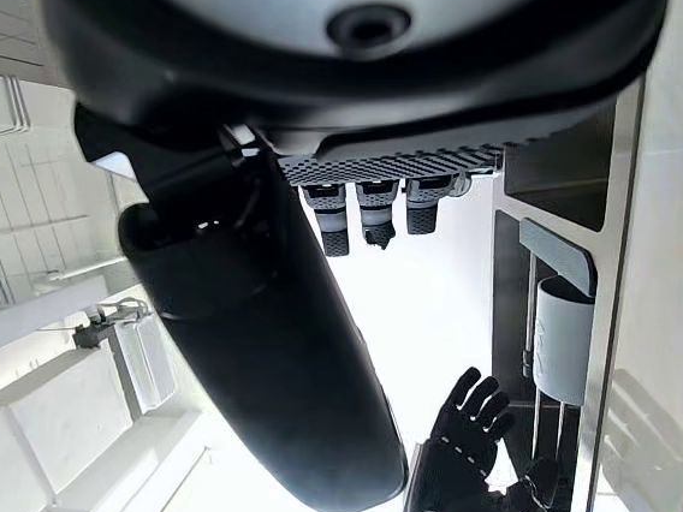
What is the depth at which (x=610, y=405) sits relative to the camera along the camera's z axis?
26.3 cm

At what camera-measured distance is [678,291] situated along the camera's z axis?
195 millimetres

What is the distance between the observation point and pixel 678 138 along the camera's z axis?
7.55 inches

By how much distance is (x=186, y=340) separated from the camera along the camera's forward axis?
0.199ft

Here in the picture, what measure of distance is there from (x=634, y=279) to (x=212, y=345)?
0.268m

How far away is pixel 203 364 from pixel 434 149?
55 mm

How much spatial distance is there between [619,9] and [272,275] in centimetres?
5.4

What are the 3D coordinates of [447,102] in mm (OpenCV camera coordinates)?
(14, -20, 49)

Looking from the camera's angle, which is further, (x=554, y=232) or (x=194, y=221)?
(x=554, y=232)

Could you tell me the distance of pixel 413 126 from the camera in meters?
0.053

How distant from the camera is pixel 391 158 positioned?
0.264ft

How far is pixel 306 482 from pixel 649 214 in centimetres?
24.5

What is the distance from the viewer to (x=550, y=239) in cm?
36.0

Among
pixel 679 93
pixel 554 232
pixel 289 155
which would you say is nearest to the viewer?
pixel 289 155

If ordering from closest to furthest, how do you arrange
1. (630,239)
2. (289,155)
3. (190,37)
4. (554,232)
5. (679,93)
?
(190,37), (289,155), (679,93), (630,239), (554,232)

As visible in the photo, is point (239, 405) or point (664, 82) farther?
point (664, 82)

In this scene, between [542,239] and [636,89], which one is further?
[542,239]

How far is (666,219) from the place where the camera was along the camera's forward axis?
0.666 feet

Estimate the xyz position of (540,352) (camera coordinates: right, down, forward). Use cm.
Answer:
(20.8, 10.2, 38.5)

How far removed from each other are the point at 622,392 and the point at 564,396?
0.404ft

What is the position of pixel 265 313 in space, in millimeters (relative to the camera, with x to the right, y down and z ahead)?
(-13, 9, 59)

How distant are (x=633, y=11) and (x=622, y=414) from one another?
0.291m

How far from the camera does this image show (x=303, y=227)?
0.208 ft
